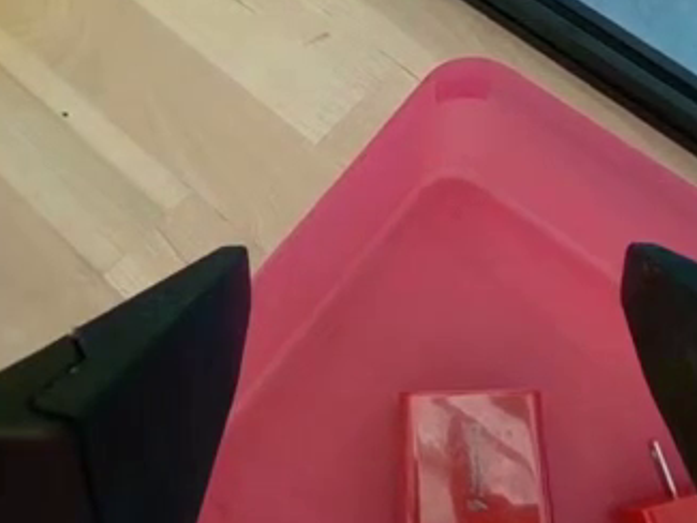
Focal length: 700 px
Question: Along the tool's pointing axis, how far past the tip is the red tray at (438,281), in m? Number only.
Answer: 0.136

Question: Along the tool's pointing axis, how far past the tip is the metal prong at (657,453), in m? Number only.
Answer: 0.092

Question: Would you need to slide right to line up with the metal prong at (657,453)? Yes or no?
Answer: yes

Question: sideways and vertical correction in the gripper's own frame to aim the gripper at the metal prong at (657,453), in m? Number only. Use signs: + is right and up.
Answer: (0.084, -0.122)

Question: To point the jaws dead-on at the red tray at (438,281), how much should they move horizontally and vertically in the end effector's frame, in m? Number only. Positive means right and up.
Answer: (0.011, -0.080)

